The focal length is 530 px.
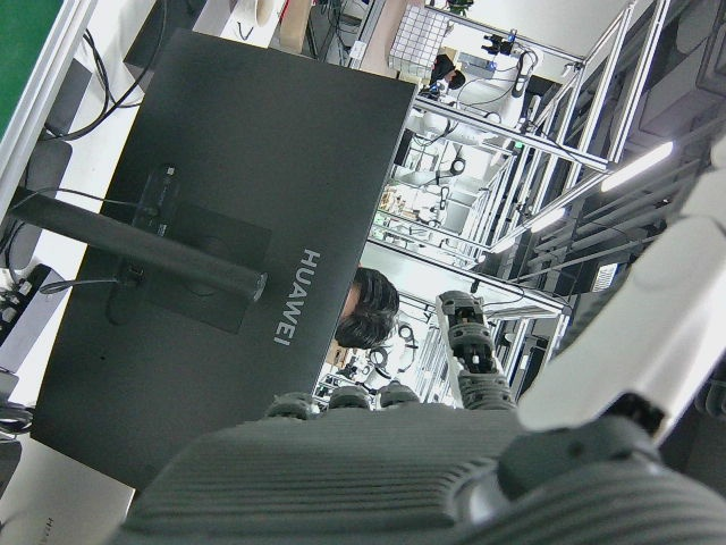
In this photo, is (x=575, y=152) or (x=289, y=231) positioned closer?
(x=289, y=231)

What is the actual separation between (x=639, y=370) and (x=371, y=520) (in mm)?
43

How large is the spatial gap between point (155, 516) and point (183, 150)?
0.61 meters

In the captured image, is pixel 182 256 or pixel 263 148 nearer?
pixel 182 256

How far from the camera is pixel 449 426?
9.7 cm

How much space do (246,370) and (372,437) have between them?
1.679 feet

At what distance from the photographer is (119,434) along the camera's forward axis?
60.7cm

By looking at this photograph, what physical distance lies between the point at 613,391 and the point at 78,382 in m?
0.67

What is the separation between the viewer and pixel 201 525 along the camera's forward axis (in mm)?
75

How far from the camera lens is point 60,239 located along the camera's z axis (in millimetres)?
740

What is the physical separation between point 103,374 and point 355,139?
400mm

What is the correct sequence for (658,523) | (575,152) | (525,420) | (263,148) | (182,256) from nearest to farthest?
(658,523), (525,420), (182,256), (263,148), (575,152)

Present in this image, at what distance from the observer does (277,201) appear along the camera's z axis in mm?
595

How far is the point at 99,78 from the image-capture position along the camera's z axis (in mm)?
683

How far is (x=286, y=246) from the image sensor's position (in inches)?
23.15

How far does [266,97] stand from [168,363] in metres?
0.33

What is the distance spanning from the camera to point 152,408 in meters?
0.60

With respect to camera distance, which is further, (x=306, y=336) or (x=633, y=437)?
(x=306, y=336)

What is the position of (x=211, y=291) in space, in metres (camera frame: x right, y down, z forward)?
(-0.173, 0.017, 0.595)

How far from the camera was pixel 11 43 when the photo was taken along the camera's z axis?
0.22 meters

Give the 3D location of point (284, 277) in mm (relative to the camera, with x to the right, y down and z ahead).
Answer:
(-89, 1, 585)

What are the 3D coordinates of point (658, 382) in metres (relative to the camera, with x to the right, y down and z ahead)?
(0.040, 0.014, 0.072)

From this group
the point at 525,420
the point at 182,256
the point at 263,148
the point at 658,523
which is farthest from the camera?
the point at 263,148
